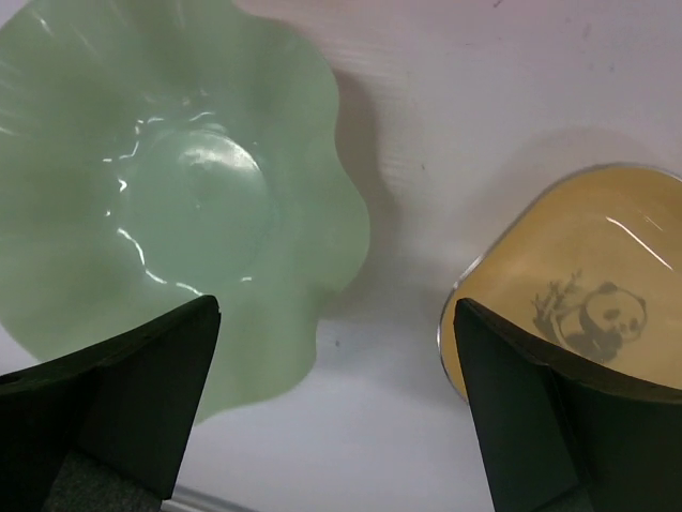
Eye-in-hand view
direct distance the scalloped dish at x=171, y=192–the point at x=586, y=436	0.261 m
the point at x=436, y=290 distance from the point at x=602, y=236	0.093 m
the point at x=192, y=451 distance to camera	0.295 m
depth order the scalloped dish at x=171, y=192 vs the point at x=642, y=199 - farther	The scalloped dish at x=171, y=192
lens-to-point at x=436, y=290 distance	0.243 m
deeper object, the point at x=197, y=236 vs the point at x=575, y=264	The point at x=197, y=236
the point at x=586, y=436 depth value	0.065 m
estimated depth of the point at x=602, y=236	0.219 m
